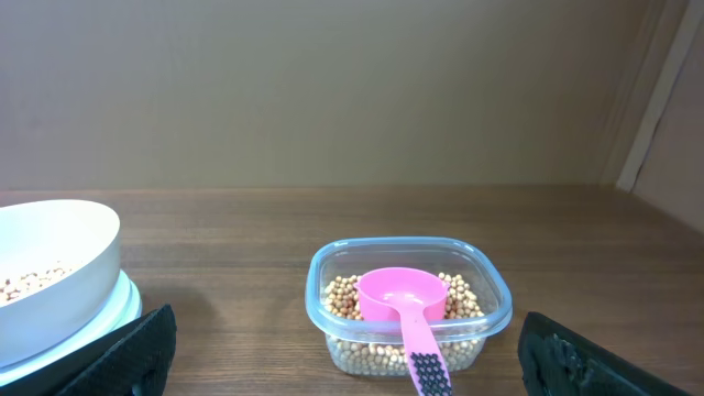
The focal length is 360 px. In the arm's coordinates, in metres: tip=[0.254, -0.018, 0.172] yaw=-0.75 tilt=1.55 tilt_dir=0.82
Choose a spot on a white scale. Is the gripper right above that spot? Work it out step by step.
White scale: pixel (121, 309)
Going straight down, the gripper lands: below the image
Gap right in the image ≈ -0.197 m
Gap up in the image ≈ 0.163 m
Image right, in the arm's axes = (cos(yaw), sin(yaw)) = (cos(-0.75), sin(-0.75)) = (0.732, -0.682)
Image up, in the arm's axes = (-sin(yaw), cos(yaw)) = (0.682, 0.732)
Move = gap right × image right + gap up × image up = -0.197 × (0.732, -0.682) + 0.163 × (0.682, 0.732) = (-0.033, 0.254) m
Goal = tip + move = (0.254, -0.018) + (-0.033, 0.254) = (0.221, 0.236) m
Length of the move = √((-0.033)² + 0.254²) = 0.256 m
Lined up (within 0.02 m)? 0.256 ≥ 0.02, so no
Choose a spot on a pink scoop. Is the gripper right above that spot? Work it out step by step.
Pink scoop: pixel (402, 292)
Going straight down, the gripper lands: below the image
Gap right in the image ≈ 0.048 m
Gap up in the image ≈ 0.183 m
Image right, in the arm's axes = (cos(yaw), sin(yaw)) = (cos(-0.75), sin(-0.75)) = (0.732, -0.682)
Image up, in the arm's axes = (-sin(yaw), cos(yaw)) = (0.682, 0.732)
Move = gap right × image right + gap up × image up = 0.048 × (0.732, -0.682) + 0.183 × (0.682, 0.732) = (0.160, 0.101) m
Goal = tip + move = (0.254, -0.018) + (0.160, 0.101) = (0.414, 0.083) m
Length of the move = √(0.160² + 0.101²) = 0.189 m
Lined up (within 0.02 m)? 0.189 ≥ 0.02, so no
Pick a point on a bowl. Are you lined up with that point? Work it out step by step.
Bowl: pixel (59, 234)
Going straight down, the gripper lands: below the image
Gap right in the image ≈ -0.283 m
Gap up in the image ≈ 0.223 m
Image right, in the arm's axes = (cos(yaw), sin(yaw)) = (cos(-0.75), sin(-0.75)) = (0.732, -0.682)
Image up, in the arm's axes = (-sin(yaw), cos(yaw)) = (0.682, 0.732)
Move = gap right × image right + gap up × image up = -0.283 × (0.732, -0.682) + 0.223 × (0.682, 0.732) = (-0.055, 0.356) m
Goal = tip + move = (0.254, -0.018) + (-0.055, 0.356) = (0.199, 0.338) m
Length of the move = √((-0.055)² + 0.356²) = 0.360 m
Lined up (within 0.02 m)? 0.360 ≥ 0.02, so no
